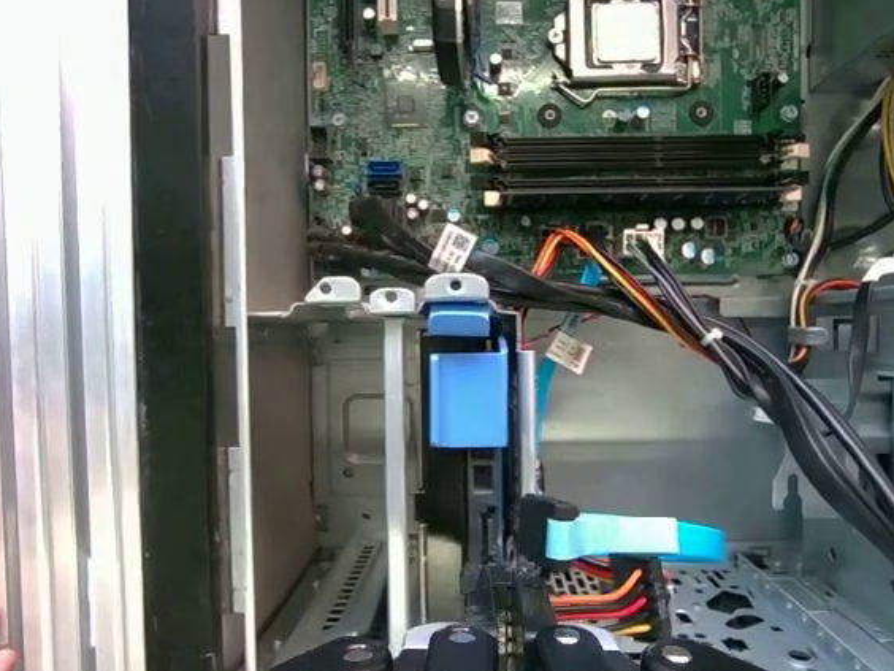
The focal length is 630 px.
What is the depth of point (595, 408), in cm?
32.9
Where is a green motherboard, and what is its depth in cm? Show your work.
Position in the image: (381, 105)
Edge pixels: (311, 118), (799, 118)
Apparent span = 799 − 311 = 488 px
Physical span ≈ 24.0 cm
Depth = focal length × physical span ÷ apparent span = 630 × 24.0 ÷ 488 = 31.0 cm
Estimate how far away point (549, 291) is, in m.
0.249
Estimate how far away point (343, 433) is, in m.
0.328
